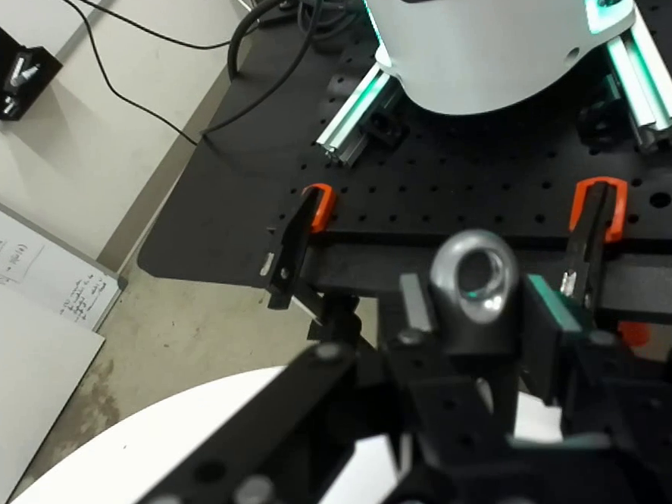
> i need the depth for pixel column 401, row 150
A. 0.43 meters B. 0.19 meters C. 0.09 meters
A.
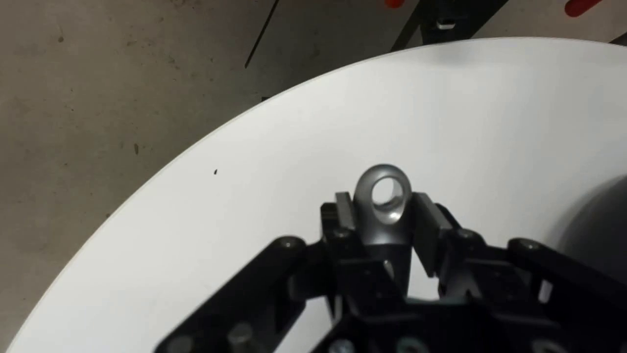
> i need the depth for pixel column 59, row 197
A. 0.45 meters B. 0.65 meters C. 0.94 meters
C.
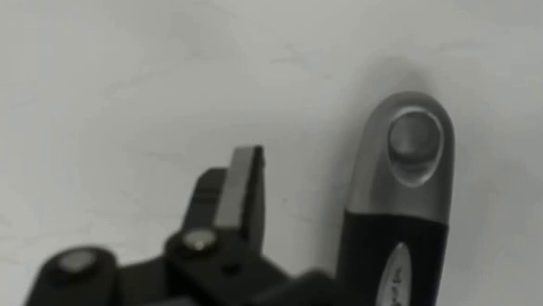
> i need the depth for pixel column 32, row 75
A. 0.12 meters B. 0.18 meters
B.
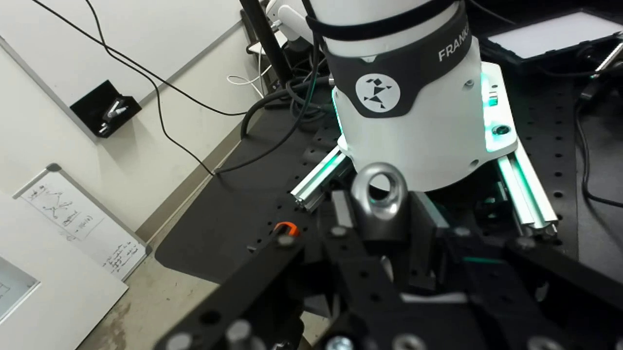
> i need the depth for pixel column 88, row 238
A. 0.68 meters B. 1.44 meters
B.
